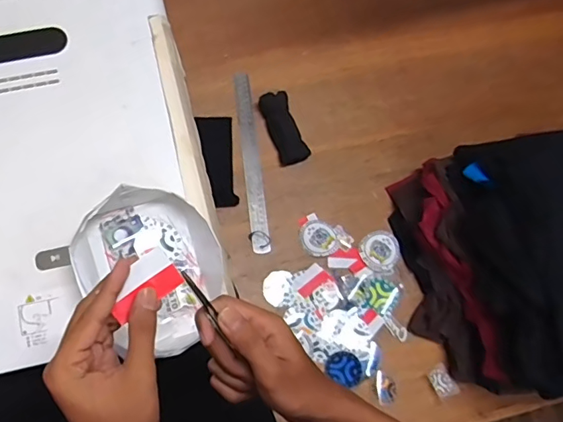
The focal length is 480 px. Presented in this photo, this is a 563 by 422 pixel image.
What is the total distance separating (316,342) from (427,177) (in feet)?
0.992

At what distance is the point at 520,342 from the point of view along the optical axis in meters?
0.685

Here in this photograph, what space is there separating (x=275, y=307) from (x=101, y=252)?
1.019 feet

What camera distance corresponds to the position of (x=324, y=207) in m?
0.823

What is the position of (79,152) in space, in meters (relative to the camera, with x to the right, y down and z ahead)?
(-0.266, -0.077, 0.600)

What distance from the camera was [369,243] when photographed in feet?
2.667

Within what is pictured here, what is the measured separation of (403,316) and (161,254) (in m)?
0.426

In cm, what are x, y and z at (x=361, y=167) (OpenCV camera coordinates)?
(12.7, -7.1, 86.1)

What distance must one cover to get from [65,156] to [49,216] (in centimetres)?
8.3

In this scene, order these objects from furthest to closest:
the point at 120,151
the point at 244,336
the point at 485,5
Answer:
the point at 485,5 > the point at 120,151 > the point at 244,336

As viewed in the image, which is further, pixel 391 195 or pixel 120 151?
pixel 391 195

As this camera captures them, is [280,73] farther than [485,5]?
No

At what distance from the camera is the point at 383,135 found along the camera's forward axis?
0.880 meters

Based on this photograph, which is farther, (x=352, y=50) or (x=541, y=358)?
(x=352, y=50)

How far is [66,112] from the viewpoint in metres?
0.609

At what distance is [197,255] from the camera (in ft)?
1.913

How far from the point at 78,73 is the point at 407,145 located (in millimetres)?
554

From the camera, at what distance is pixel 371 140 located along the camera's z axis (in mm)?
871

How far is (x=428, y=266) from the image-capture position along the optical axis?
0.793 meters

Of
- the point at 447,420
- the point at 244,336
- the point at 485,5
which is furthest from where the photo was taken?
the point at 485,5

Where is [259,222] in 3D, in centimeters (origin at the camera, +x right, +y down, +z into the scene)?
(-4.1, 2.1, 78.9)

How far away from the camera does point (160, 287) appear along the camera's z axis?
0.361 m

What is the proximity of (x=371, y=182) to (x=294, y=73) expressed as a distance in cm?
23.6
